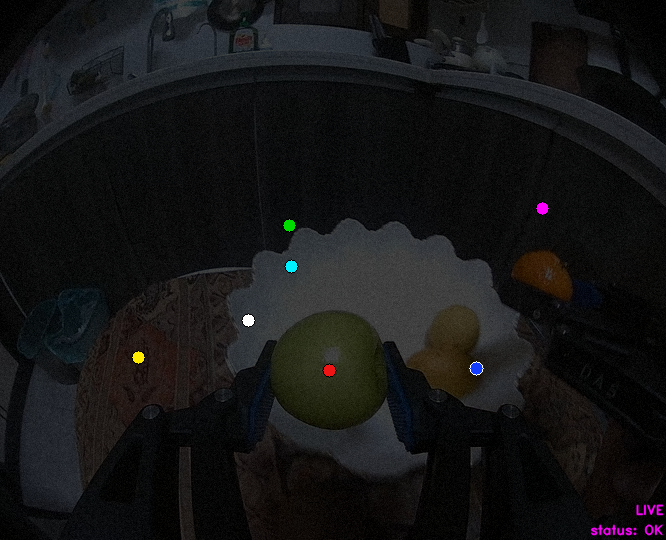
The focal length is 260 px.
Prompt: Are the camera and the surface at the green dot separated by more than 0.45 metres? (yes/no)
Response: Yes

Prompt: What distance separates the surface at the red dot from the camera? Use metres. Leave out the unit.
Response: 0.083

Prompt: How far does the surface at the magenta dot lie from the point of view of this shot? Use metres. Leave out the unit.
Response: 0.317

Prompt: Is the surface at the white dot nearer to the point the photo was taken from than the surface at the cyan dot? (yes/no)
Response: Yes

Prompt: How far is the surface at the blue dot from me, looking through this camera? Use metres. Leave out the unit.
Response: 0.194

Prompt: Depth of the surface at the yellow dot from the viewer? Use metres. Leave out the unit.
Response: 0.218

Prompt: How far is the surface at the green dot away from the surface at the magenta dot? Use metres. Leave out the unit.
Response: 0.606

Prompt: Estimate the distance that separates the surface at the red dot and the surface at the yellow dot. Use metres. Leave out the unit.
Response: 0.260

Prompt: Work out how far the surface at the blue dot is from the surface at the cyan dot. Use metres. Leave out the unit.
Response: 0.216

